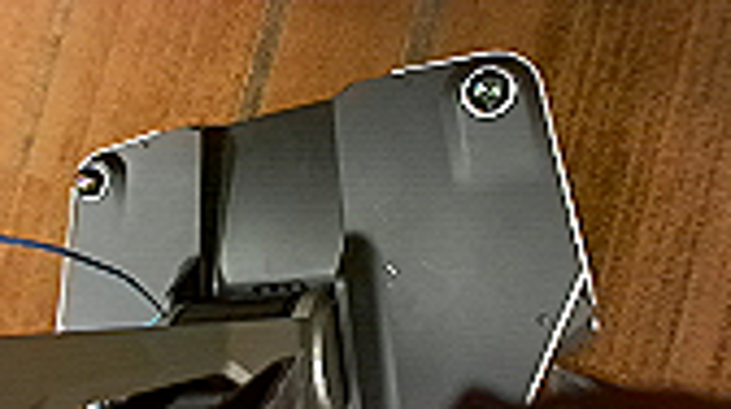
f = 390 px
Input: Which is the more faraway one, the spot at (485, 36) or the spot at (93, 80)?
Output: The spot at (93, 80).
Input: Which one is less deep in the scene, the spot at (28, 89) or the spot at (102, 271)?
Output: The spot at (102, 271).
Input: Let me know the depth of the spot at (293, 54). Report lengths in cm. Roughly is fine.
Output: About 78cm.
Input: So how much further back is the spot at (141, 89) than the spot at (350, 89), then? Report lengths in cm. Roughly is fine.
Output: About 43cm.
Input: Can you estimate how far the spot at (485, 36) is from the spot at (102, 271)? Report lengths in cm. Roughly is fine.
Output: About 69cm.
